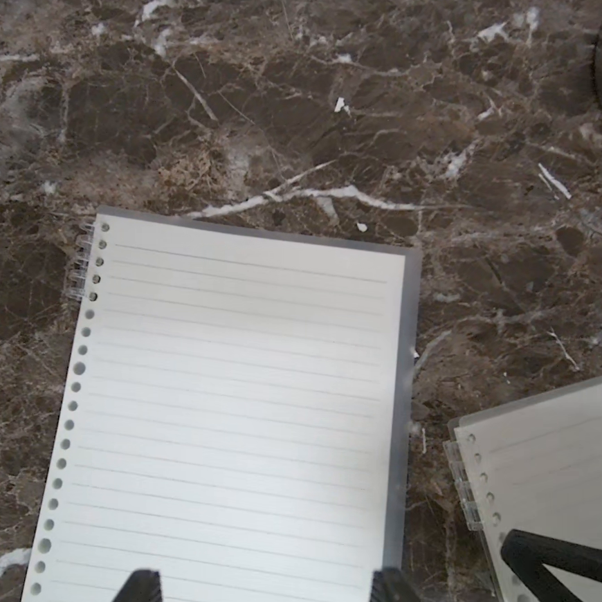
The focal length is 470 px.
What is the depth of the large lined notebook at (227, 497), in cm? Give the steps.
Physical span ~ 18.8 cm
Opposite edges: (50, 469), (401, 526)
Span in pixels = sqrt((401 - 50)**2 + (526 - 469)**2) = 356 px
Distance = focal length * physical span / span in pixels = 470 * 18.8 / 356 = 24.8 cm
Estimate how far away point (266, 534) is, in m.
0.24
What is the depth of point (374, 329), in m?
0.26
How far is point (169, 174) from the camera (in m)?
0.28
